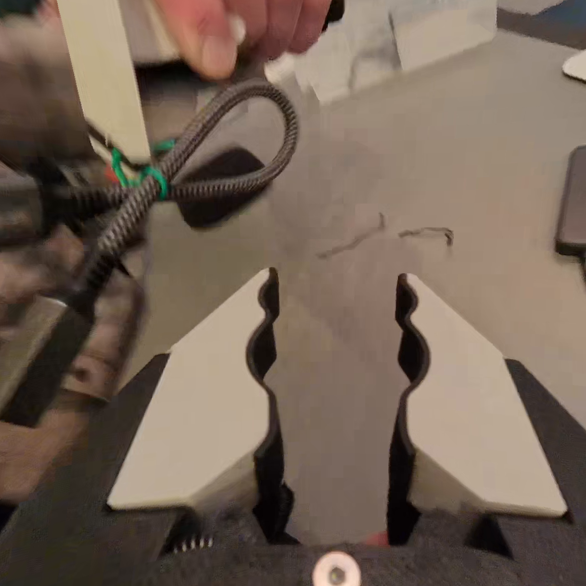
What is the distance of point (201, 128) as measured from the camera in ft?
0.538

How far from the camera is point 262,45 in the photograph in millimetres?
182

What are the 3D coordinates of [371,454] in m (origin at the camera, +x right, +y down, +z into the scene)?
(0.046, 0.095, 0.216)

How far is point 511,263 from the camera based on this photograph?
0.864 feet

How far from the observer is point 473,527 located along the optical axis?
6.0 cm

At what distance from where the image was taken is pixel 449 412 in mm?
74

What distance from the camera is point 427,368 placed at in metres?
0.086

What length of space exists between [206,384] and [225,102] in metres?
0.129

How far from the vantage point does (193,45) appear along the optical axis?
140 mm

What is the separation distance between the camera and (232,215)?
49.6 centimetres

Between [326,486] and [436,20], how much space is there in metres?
0.595

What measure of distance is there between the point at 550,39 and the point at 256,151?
1.346 ft

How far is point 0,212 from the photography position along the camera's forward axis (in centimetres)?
12.5

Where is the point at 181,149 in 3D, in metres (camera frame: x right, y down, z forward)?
(-0.037, -0.049, 0.144)

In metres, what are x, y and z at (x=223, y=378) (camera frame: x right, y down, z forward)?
(-0.015, 0.019, 0.087)
